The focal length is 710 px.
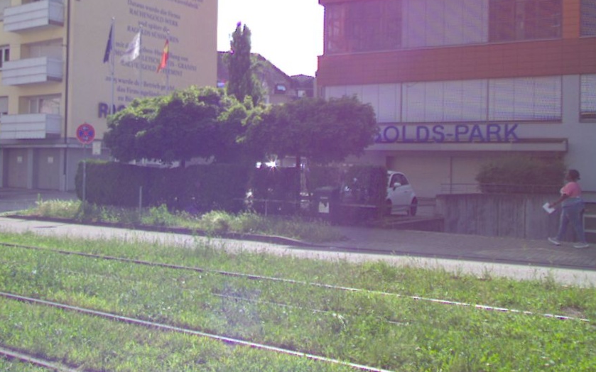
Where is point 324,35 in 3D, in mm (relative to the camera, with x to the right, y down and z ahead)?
(1354, -7714, 37466)

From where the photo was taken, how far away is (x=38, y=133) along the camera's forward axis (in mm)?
34348

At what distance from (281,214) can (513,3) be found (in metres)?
18.2

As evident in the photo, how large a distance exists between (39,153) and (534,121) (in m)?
24.4

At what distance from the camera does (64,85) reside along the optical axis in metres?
34.8

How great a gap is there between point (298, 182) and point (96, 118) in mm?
18348

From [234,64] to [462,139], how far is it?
22.8 m

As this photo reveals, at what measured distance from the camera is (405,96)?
35640 millimetres

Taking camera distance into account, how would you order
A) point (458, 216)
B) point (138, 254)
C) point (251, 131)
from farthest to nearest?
point (458, 216)
point (251, 131)
point (138, 254)

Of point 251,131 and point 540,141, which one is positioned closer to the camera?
point 251,131

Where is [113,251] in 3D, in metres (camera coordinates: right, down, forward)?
(-3.08, 1.08, 11.63)

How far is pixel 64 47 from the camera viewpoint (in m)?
34.8

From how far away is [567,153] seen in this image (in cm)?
3276

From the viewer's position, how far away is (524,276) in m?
11.5

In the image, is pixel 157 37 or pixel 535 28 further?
pixel 157 37

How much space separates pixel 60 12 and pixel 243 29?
20240 mm

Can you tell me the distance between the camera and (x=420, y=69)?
3517cm

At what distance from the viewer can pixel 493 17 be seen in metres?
34.0

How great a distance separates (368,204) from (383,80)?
1688cm

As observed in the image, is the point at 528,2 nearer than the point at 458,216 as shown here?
No

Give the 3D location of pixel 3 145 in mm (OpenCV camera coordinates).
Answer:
(-16230, -2143, 37396)

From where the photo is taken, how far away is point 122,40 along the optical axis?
37574 mm

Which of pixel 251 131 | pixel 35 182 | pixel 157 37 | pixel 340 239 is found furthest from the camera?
pixel 157 37
